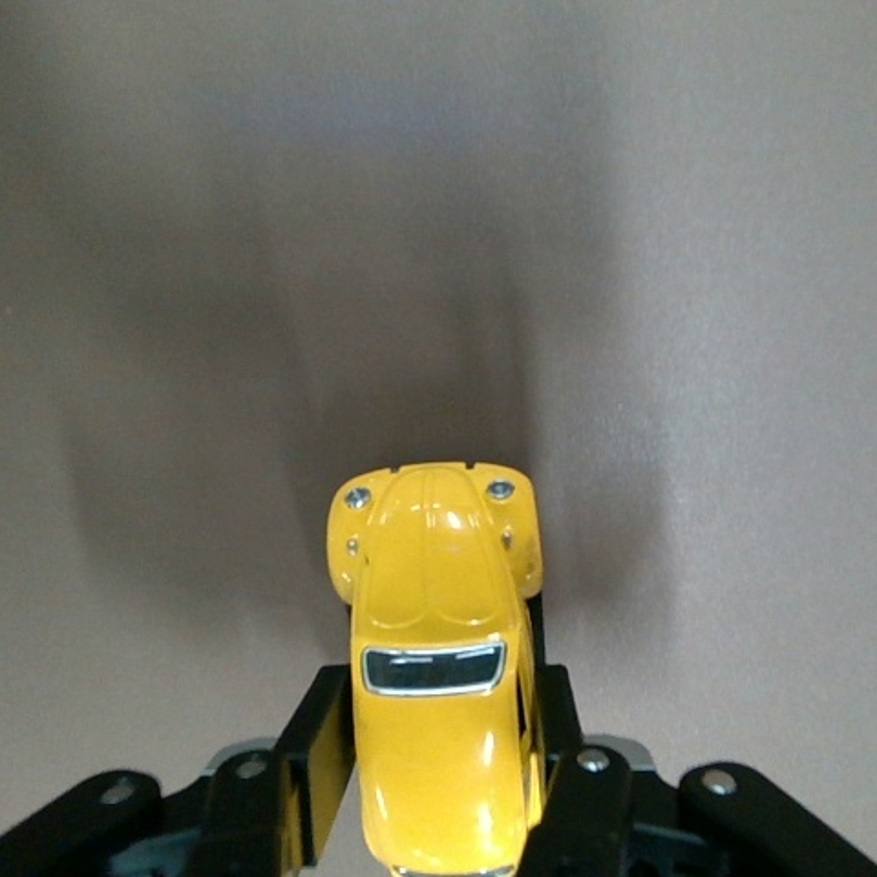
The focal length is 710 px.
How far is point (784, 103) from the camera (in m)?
0.14
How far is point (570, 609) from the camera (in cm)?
16.4
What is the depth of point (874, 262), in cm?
14.8
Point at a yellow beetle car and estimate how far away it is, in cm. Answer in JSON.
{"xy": [435, 678], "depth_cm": 13.2}
